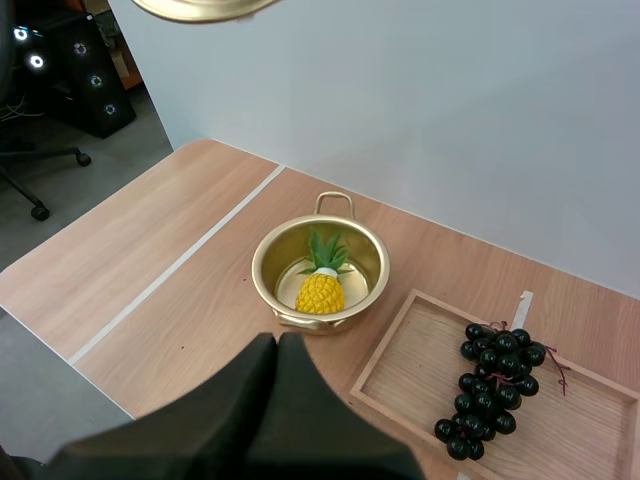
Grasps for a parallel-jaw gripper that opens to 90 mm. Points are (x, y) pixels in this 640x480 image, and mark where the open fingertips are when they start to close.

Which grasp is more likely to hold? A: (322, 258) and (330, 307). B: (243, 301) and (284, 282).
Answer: B

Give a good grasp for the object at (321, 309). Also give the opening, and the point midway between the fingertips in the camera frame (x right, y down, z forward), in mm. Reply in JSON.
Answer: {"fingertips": [[295, 286], [356, 276]], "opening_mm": 80, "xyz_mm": [2, 49, 505]}

